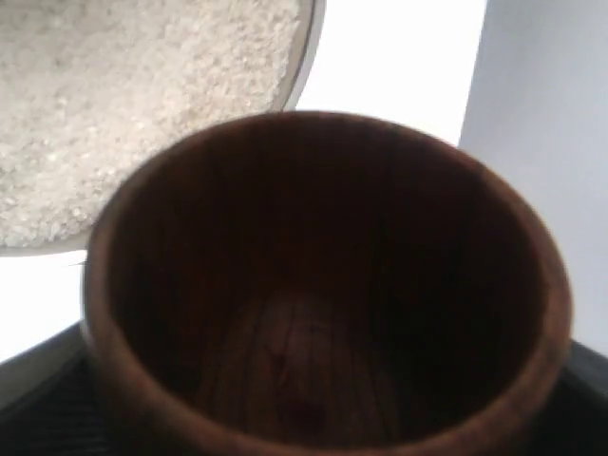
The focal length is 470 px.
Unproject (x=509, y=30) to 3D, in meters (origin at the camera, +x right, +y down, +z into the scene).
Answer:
(0.181, -0.156, 0.413)

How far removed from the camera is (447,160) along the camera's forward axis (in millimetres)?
94

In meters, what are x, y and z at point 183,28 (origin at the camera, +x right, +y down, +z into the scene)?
(-0.051, -0.078, 0.202)

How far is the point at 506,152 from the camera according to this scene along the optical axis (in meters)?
0.434

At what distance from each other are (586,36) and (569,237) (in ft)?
0.538

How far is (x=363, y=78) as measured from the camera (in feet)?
1.029

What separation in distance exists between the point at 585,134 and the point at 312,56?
0.271m

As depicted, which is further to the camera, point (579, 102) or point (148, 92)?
point (579, 102)

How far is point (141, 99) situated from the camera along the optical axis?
0.676 feet

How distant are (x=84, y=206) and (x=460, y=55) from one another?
1.004ft

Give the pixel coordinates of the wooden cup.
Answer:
(323, 286)

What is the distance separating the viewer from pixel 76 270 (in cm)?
23.6

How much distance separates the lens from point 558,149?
401mm

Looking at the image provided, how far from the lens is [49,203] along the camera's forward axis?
0.188 metres

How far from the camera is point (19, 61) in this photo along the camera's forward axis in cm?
17.4

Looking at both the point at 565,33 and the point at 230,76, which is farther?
the point at 565,33

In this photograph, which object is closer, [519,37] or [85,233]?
[85,233]

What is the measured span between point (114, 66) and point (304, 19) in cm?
8.9
